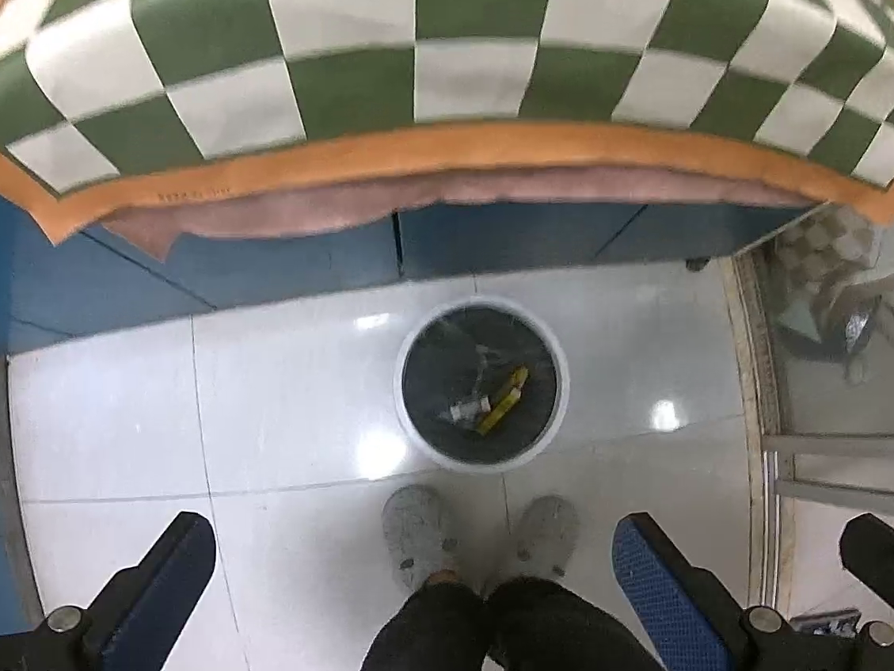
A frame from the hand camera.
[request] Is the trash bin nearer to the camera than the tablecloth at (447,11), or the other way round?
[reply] The tablecloth.
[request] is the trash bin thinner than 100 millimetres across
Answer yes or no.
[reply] No.
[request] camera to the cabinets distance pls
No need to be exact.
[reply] Around 672 millimetres.
